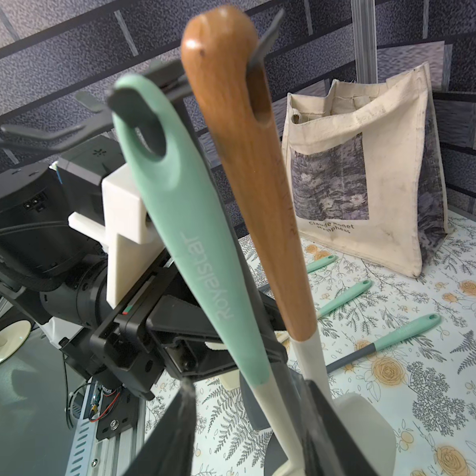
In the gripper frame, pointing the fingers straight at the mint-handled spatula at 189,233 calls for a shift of 0.02 m left and 0.05 m up.
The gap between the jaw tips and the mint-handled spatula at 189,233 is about 0.06 m.
